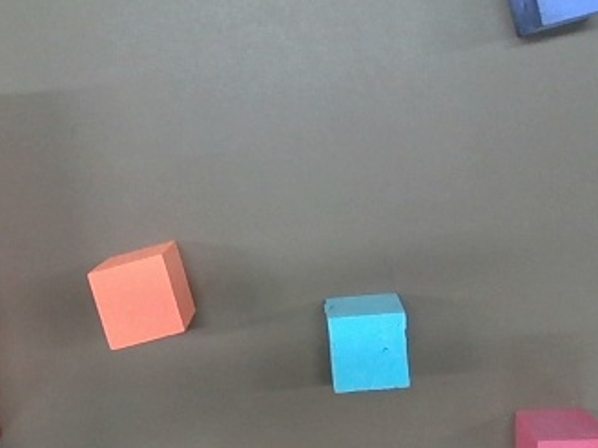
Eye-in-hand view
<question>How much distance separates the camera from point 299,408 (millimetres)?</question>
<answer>About 601 mm</answer>
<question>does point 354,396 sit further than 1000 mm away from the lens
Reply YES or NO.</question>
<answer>NO</answer>
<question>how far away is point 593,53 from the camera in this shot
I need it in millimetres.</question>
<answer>About 557 mm</answer>
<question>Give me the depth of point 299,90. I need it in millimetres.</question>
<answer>About 561 mm</answer>
